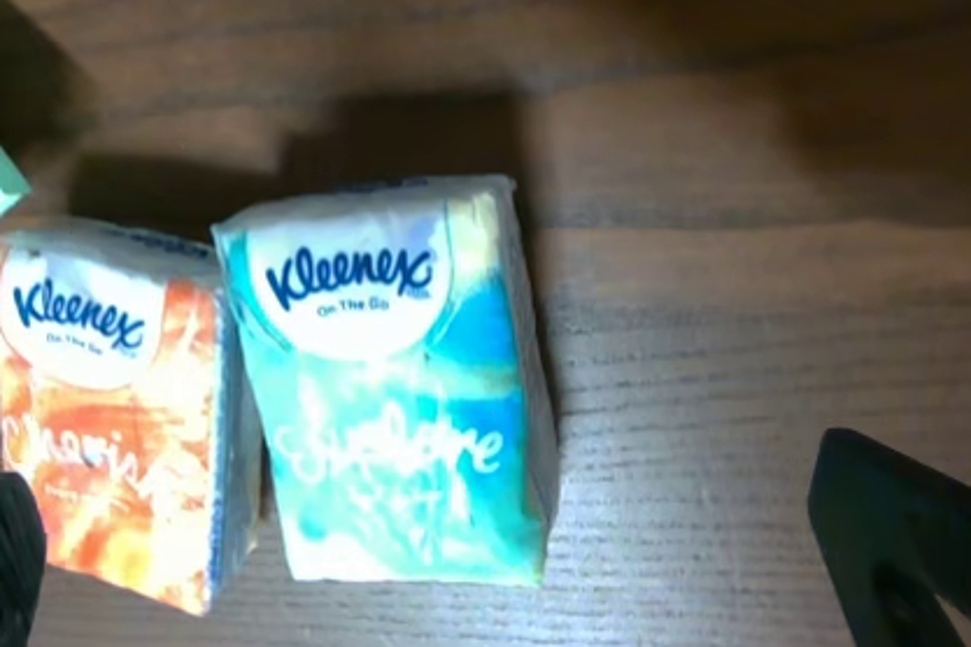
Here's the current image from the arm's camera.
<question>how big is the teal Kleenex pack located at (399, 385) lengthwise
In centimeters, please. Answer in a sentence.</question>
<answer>In real life, the teal Kleenex pack located at (399, 385) is about 7.2 centimeters long.</answer>
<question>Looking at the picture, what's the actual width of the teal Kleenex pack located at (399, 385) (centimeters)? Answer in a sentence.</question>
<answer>The estimated width of the teal Kleenex pack located at (399, 385) is 5.1 centimeters.</answer>
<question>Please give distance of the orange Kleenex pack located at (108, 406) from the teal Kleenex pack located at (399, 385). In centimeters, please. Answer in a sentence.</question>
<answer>Taking depth into account, the orange Kleenex pack located at (108, 406) and the teal Kleenex pack located at (399, 385) are 5.9 centimeters apart.</answer>
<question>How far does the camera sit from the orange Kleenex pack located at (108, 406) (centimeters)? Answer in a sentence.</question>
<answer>In camera coordinates, the orange Kleenex pack located at (108, 406) has a depth of 14.5 centimeters.</answer>
